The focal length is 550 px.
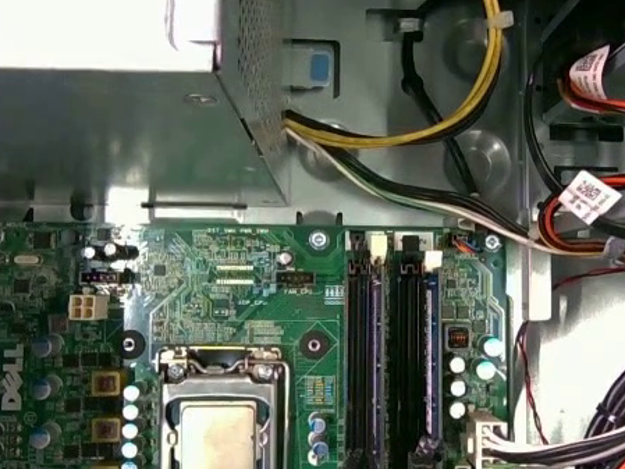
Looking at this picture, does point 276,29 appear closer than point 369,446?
Yes

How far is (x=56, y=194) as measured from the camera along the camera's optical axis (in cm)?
22.3

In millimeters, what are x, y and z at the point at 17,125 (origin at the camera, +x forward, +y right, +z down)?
(128, -65, -24)

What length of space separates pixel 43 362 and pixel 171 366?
2.08 inches

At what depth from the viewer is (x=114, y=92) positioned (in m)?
0.104

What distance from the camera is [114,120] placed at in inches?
4.79

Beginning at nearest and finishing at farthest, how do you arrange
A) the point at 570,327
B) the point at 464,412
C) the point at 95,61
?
the point at 95,61 → the point at 464,412 → the point at 570,327

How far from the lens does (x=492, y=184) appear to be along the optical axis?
0.799ft

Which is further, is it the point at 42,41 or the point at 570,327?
the point at 570,327

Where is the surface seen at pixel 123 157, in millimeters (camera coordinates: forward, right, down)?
(157, -52, -21)

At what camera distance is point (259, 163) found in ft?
0.526

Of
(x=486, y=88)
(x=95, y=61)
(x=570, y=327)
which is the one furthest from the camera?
(x=570, y=327)

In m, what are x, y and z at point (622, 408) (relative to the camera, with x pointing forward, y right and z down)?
(0.176, 0.105, 0.059)

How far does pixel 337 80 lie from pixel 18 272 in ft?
0.518

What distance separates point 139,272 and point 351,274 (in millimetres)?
88

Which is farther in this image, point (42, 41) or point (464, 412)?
point (464, 412)

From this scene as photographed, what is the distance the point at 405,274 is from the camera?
8.68 inches

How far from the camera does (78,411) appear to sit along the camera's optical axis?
0.748 feet

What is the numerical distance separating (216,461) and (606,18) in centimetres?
21.6

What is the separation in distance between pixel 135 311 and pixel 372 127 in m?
0.128

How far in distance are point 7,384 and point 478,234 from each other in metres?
0.203

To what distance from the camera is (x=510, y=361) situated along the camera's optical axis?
9.21 inches

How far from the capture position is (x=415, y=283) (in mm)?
221
